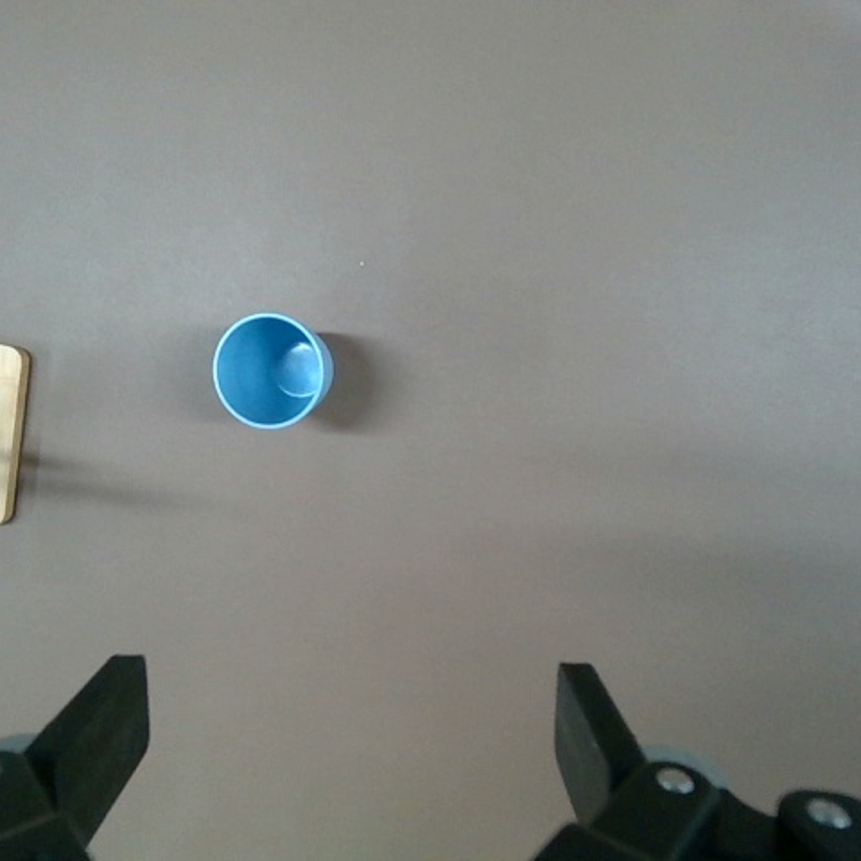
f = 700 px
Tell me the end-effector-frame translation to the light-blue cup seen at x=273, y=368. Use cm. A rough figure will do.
left 9 cm / up 8 cm / forward 43 cm
